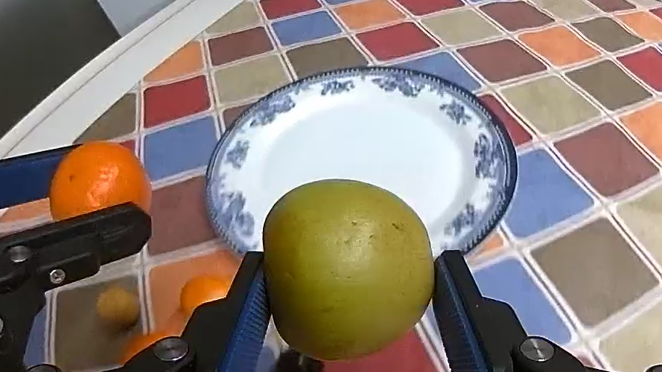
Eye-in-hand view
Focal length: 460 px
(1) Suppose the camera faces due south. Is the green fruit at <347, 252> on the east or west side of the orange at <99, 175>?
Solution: West
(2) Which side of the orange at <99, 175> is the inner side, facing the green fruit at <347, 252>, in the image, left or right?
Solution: Right
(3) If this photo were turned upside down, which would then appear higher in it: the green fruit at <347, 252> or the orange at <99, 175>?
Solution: The green fruit
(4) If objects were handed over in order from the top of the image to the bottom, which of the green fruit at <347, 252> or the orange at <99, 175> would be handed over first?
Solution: The orange
